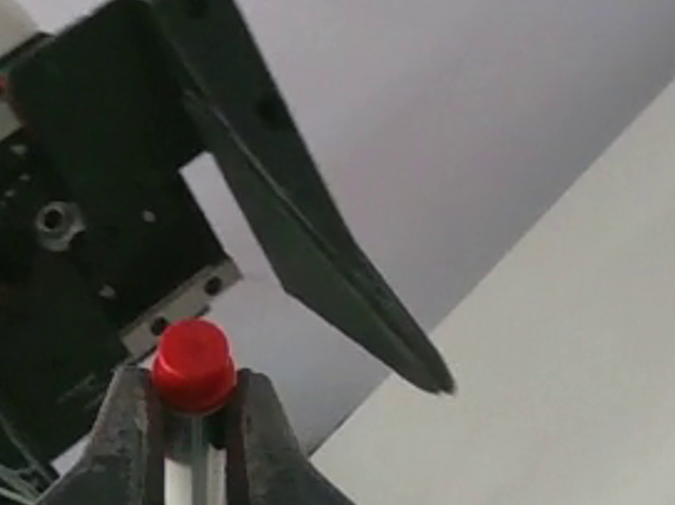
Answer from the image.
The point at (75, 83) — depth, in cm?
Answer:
Somewhere near 27.0 centimeters.
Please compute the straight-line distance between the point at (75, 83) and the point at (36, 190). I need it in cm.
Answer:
roughly 3.2 centimeters
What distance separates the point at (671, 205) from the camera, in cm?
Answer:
Looks like 73.0 centimeters.
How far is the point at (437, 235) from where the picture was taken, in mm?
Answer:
Roughly 885 millimeters.
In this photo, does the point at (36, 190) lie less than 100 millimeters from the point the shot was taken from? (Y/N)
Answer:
N
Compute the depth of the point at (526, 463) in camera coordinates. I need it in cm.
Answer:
68.2 centimeters, roughly.
